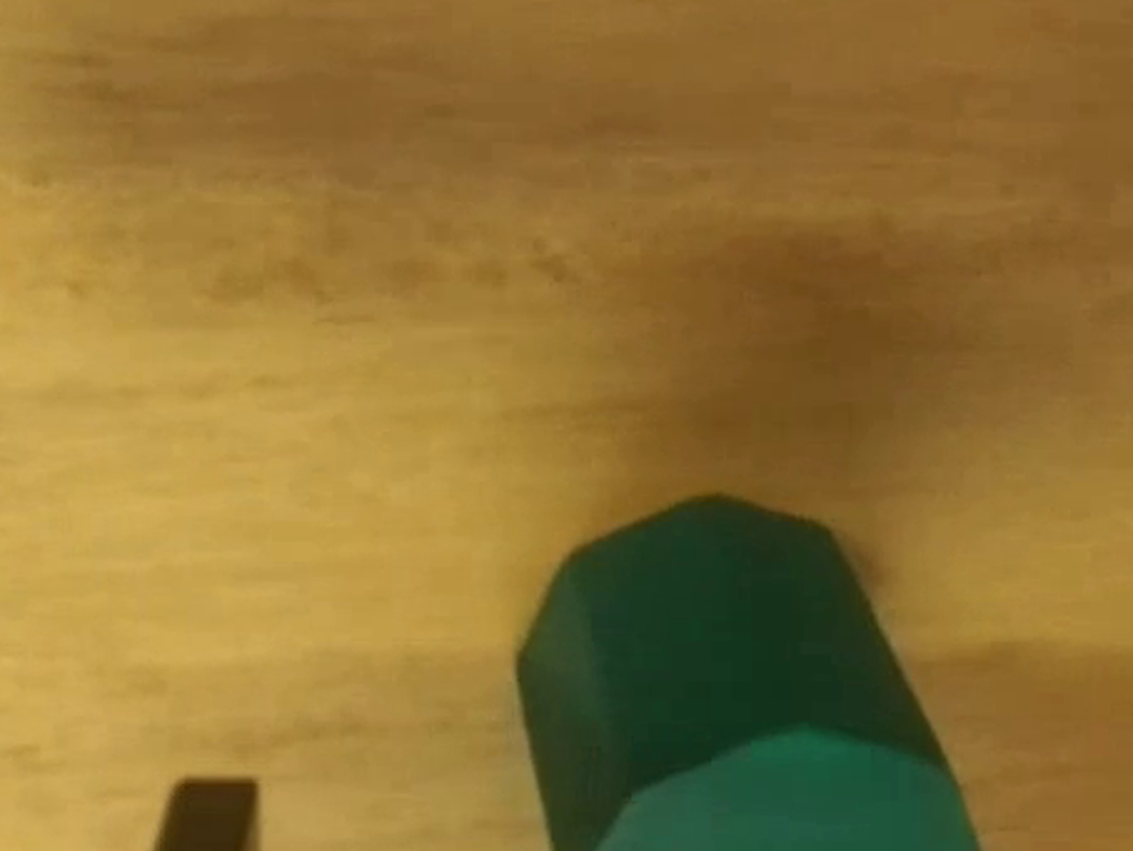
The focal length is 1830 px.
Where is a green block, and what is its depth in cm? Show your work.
Pixel: (762, 842)
Edges: (549, 841), (908, 690)
Apparent size = sqrt((908 - 549)^2 + (841 - 690)^2) = 389 px
Actual size ≈ 3.6 cm
Distance = focal length * actual size / apparent size = 1830 * 3.6 / 389 = 16.9 cm
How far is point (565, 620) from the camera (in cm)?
18.8
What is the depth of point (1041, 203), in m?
0.175
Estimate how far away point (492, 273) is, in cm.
17.4
